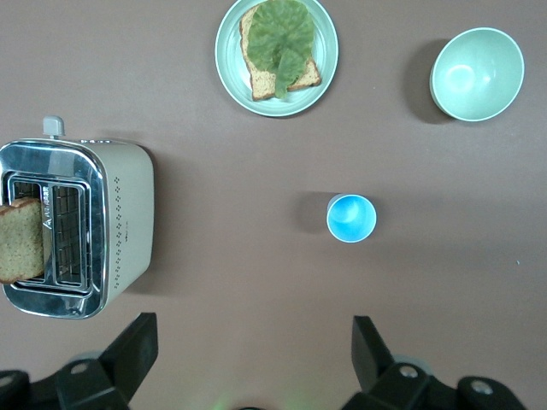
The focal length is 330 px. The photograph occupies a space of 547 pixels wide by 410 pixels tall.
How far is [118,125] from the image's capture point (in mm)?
588

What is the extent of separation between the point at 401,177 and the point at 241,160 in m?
0.29

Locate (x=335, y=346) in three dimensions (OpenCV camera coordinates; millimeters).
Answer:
(118, 273, 655)

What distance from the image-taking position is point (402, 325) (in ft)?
2.10

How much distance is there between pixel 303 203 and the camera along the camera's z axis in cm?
60.3

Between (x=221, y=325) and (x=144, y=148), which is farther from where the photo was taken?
(x=221, y=325)

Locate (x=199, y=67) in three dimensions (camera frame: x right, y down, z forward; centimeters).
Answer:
(-13.1, -24.2, 56.4)

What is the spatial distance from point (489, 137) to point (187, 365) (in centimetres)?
71.5

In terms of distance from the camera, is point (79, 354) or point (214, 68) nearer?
point (214, 68)

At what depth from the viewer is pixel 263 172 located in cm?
59.5

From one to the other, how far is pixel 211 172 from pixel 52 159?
9.60 inches

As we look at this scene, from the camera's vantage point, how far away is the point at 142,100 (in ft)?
1.90

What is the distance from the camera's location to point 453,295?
62.5cm

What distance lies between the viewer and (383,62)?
0.55m

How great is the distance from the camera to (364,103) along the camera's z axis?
56.5cm

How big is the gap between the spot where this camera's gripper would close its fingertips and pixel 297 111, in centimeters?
44.8

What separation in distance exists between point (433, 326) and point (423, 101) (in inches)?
16.66

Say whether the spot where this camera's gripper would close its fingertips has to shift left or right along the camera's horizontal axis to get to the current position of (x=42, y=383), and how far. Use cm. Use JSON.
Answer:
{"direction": "left", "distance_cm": 6.7}

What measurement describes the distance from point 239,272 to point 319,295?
15.9cm

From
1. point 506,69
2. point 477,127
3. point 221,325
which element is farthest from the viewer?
point 221,325

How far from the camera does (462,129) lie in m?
0.57

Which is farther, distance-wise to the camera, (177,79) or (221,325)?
(221,325)

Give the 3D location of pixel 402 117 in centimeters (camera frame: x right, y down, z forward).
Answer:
(21.8, -15.7, 56.6)

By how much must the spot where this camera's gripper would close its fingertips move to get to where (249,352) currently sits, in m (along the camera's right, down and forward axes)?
(-0.044, 0.227, 0.501)

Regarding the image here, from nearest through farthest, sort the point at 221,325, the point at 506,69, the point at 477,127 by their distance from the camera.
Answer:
the point at 506,69 → the point at 477,127 → the point at 221,325

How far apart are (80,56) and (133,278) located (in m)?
0.39

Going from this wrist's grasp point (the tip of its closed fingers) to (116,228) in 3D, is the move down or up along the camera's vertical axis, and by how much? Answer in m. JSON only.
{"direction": "up", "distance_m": 0.034}
